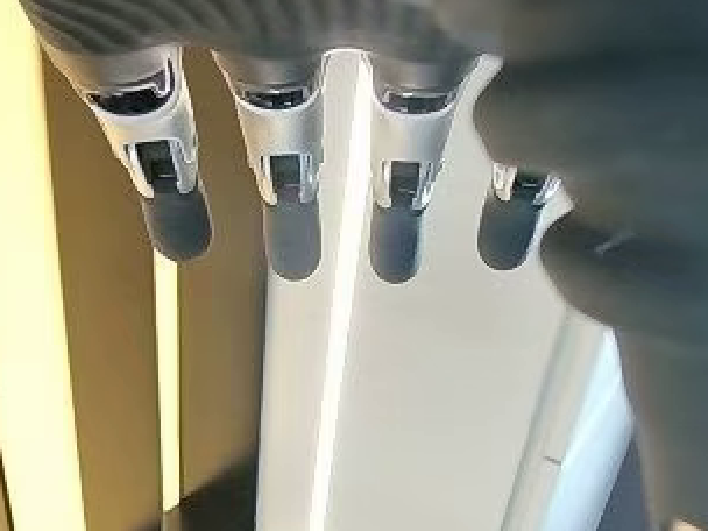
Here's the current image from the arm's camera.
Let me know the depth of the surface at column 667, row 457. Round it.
8cm.
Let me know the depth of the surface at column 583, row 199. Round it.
8cm.
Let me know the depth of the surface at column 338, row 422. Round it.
84cm.
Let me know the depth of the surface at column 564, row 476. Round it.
72cm.
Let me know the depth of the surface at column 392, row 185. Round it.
18cm.
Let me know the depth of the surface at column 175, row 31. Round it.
10cm.
